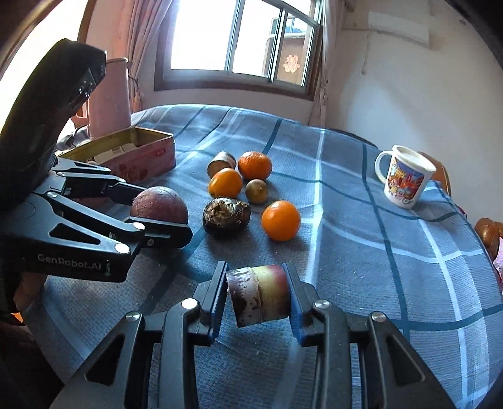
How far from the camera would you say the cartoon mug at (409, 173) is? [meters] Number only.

0.242

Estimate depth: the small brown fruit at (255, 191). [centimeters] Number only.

21.1

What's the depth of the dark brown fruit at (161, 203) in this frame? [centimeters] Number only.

12.8

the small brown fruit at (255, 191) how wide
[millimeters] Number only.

25

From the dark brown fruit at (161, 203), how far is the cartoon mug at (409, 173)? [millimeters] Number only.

355

